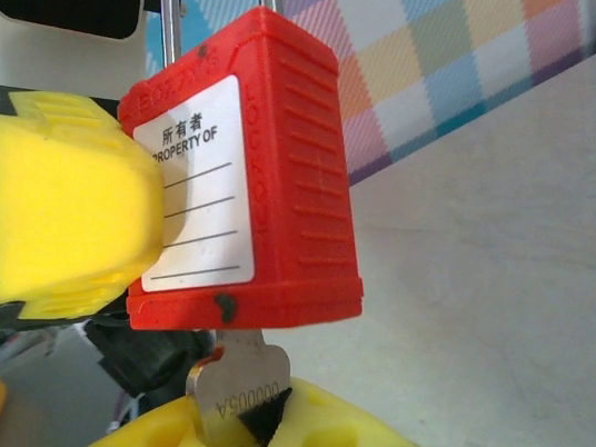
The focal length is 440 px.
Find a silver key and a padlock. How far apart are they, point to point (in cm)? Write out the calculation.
Silver key: pixel (239, 389), depth ≈ 7.9 cm
Padlock: pixel (270, 165), depth ≈ 6.0 cm
Offset across the image ≈ 3.8 cm
Depth offset = 7.9 - 6.0 = 1.9 cm
Straight-line distance = √(offset across the image² + depth offset²) = √(3.8² + 1.9²) = 4.2 cm
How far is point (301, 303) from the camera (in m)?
0.062
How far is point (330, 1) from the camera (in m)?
0.605
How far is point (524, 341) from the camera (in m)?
0.358
